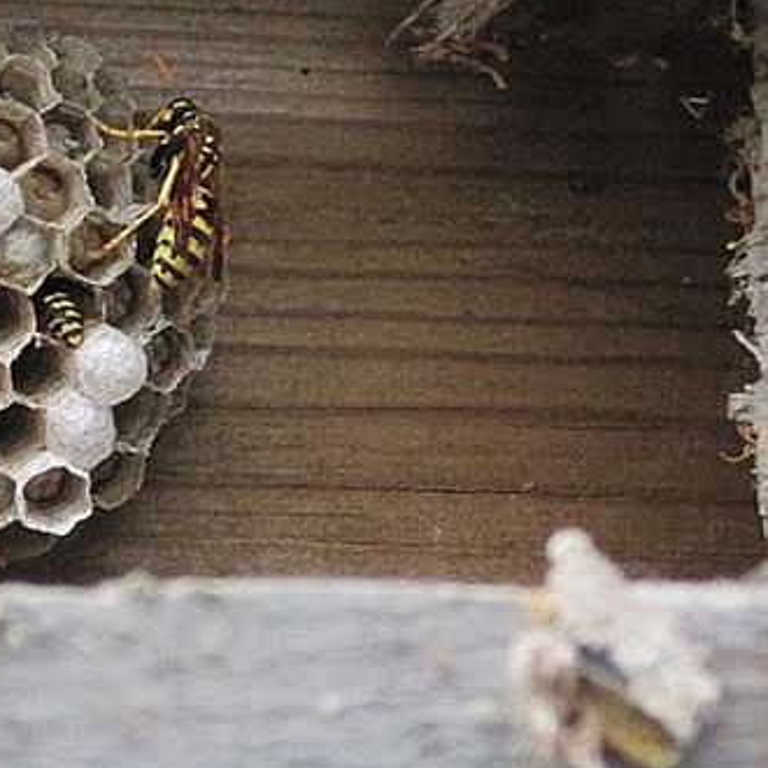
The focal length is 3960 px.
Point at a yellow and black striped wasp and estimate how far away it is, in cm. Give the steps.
Pixel: (180, 194)
Edges: (178, 96), (182, 282)
Size in pixels = sqrt((182 - 178)^2 + (282 - 96)^2) = 186 px
True size ≈ 1.5 cm
Depth = focal length * true size / size in pixels = 3960 * 1.5 / 186 = 31.9 cm
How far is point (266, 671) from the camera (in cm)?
23.9
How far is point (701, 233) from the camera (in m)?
0.33
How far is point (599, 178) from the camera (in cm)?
33.5
